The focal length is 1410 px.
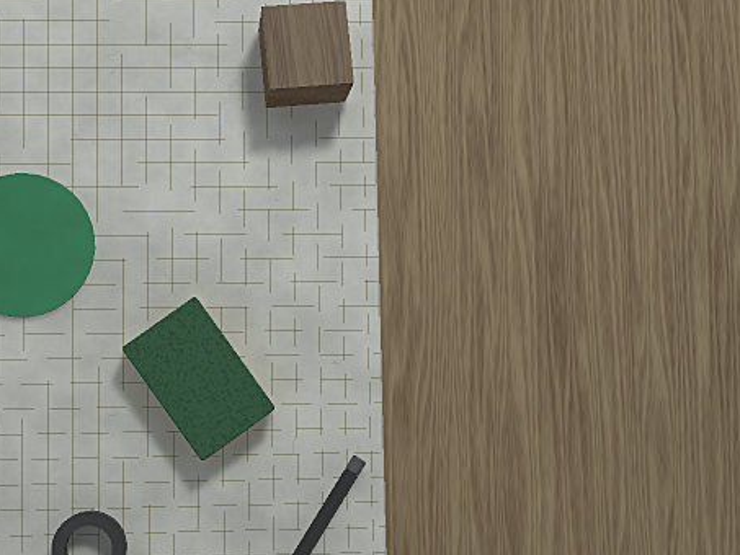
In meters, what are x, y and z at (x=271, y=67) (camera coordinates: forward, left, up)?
(0.960, 0.067, 0.143)

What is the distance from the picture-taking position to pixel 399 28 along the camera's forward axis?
1735 mm

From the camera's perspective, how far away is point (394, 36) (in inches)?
68.23

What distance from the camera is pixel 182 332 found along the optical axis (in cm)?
96.2

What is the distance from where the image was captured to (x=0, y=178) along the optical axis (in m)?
0.983

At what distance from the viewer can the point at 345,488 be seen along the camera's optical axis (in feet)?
3.226

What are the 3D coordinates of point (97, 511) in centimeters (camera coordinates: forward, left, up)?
(96.3, 18.8, -16.1)

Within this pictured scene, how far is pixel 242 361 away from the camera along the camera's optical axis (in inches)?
38.01

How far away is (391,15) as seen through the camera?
1.735 m

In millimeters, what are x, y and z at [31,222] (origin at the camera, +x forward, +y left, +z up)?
(982, 238, 38)

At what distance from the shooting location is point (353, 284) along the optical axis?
100.9 cm

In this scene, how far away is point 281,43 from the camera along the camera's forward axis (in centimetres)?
96.2
